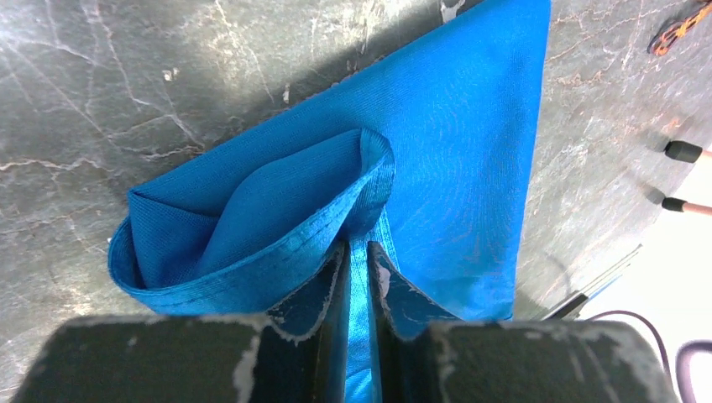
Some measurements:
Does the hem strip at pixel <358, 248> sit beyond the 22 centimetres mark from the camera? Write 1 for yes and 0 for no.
0
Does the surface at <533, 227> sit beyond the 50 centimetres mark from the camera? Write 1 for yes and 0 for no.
0
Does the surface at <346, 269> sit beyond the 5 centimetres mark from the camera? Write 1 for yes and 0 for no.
1
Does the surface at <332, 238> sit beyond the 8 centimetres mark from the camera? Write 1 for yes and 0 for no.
1
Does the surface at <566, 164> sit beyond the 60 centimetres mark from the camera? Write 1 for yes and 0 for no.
0
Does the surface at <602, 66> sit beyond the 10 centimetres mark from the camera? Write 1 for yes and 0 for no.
1
